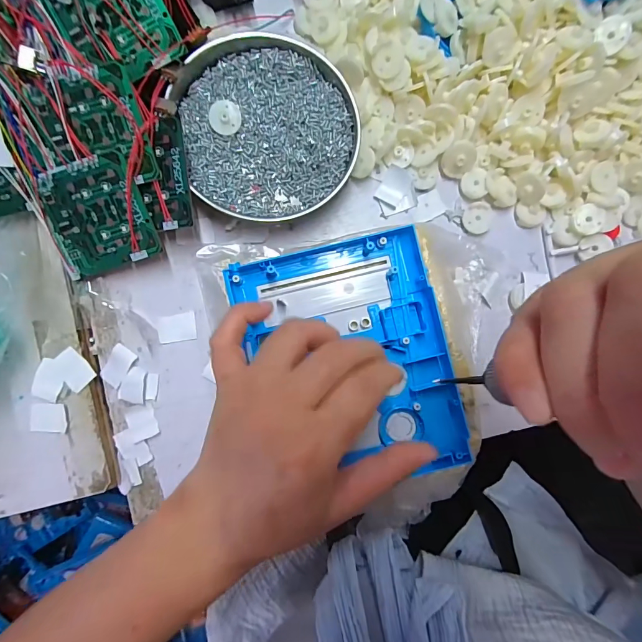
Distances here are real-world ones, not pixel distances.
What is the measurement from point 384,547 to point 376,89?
1.057 ft

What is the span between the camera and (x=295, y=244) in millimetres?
290

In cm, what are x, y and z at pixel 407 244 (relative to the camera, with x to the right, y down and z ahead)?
(6.0, -5.3, 25.5)

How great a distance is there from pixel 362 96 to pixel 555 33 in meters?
0.14

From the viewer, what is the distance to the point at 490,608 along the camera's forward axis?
210 mm

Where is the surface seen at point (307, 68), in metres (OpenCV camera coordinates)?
(-0.010, -0.190, 0.277)

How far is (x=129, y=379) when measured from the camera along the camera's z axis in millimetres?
280

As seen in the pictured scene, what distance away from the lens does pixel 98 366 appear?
11.17 inches

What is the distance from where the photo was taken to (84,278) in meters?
0.28

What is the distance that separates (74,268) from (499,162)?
33.1cm

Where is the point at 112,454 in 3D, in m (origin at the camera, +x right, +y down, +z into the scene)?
(-0.156, 0.100, 0.276)

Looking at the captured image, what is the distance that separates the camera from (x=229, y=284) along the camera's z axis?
0.803 ft

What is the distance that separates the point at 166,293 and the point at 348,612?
23.9cm

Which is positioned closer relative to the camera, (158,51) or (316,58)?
(158,51)

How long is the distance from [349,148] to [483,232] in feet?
0.40

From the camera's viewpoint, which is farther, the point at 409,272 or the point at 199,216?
the point at 199,216

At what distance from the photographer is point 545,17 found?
25.9cm

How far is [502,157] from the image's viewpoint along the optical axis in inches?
11.06

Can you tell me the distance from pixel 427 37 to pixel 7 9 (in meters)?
0.27

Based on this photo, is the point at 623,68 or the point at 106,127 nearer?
the point at 106,127

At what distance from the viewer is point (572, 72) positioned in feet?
0.87
